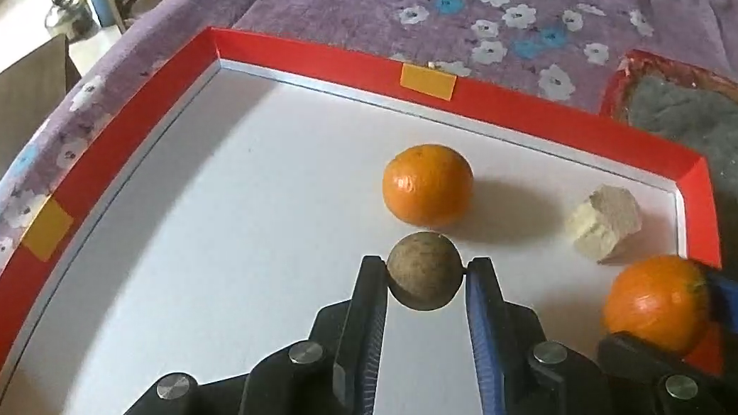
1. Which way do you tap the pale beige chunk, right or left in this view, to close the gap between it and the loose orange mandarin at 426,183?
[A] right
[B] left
B
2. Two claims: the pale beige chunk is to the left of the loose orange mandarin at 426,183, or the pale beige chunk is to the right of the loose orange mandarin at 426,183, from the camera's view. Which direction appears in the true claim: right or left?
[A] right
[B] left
A
